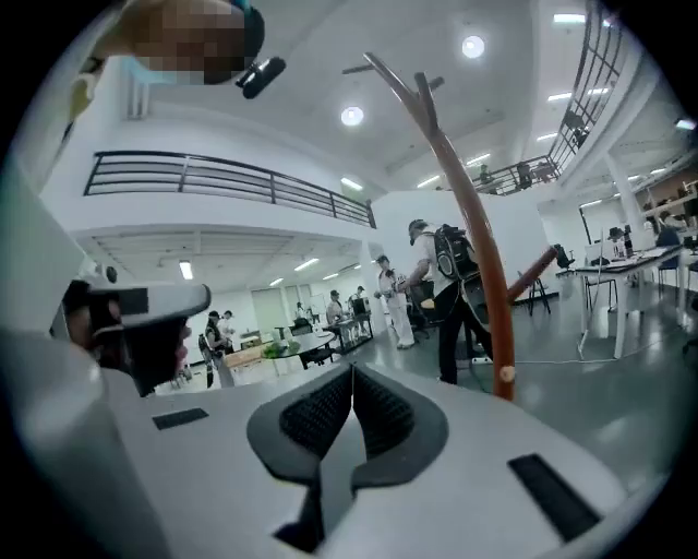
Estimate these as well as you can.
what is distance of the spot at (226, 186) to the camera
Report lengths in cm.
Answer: 234.9 centimeters from the camera.
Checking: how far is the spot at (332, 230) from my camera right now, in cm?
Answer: Close to 370.0 centimeters.
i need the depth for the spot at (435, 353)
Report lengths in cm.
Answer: That's 236.1 centimeters.
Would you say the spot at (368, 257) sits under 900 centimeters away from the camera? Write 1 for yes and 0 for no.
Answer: 1
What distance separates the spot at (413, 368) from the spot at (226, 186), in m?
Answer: roughly 4.363 meters
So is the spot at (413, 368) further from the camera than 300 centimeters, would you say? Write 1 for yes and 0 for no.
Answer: 0
